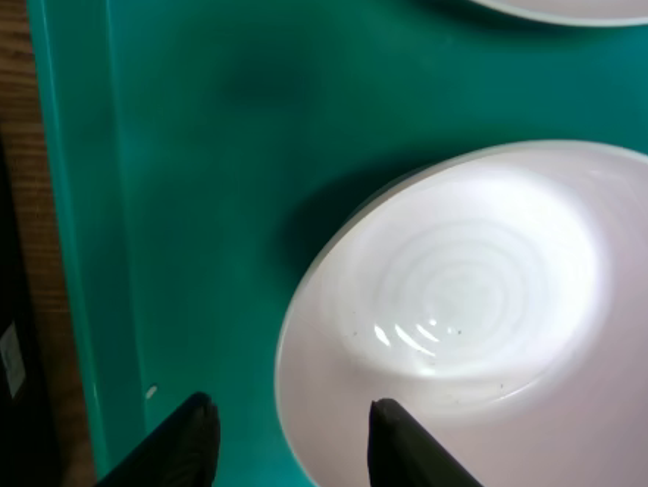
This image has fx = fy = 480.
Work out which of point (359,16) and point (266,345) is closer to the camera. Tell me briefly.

Point (359,16) is closer.

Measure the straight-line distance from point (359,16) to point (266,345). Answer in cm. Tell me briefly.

Close to 11.2 centimeters.

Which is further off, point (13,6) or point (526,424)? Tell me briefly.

I think point (526,424).

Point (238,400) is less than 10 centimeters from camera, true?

no

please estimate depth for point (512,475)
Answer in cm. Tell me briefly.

16.0 centimeters from the camera.

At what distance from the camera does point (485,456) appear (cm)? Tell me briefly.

Close to 16.6 centimeters.

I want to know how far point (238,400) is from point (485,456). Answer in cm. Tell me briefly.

approx 9.0 centimeters

